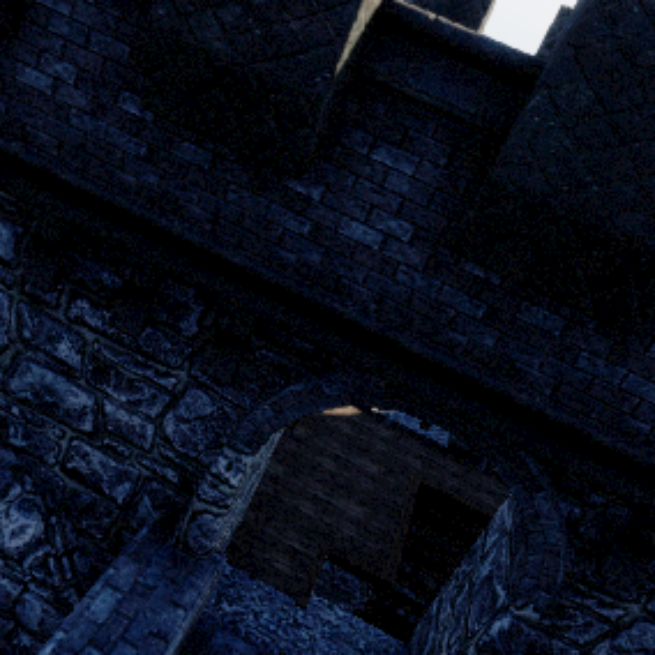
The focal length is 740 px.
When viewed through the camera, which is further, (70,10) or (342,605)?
(342,605)

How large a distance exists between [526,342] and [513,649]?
320 cm

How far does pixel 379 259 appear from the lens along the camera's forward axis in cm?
588

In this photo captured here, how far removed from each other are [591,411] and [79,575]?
19.6 ft

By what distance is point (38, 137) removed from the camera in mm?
6194

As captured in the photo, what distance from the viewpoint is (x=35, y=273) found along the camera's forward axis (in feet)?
22.9

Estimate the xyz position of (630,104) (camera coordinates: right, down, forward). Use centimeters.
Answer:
(174, -127, 473)

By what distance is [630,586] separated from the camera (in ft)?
21.6

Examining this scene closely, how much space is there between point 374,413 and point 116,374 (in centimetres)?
902

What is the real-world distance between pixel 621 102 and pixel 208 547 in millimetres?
5514

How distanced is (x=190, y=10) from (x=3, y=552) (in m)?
6.14

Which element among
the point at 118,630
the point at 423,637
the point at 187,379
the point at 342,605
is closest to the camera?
the point at 118,630

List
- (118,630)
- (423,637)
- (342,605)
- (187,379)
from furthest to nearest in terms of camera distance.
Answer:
(342,605), (423,637), (187,379), (118,630)

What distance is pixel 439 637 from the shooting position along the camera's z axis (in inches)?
340

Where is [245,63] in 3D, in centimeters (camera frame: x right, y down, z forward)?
(-59, -175, 514)

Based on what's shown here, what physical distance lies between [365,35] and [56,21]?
2469 millimetres

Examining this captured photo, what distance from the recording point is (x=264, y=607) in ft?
31.0

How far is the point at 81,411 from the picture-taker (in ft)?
24.9

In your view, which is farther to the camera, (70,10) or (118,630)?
(118,630)

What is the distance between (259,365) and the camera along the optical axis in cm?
694

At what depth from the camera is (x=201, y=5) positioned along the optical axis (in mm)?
5073

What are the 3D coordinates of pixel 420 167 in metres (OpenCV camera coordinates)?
(0.63, -1.13, 5.60)
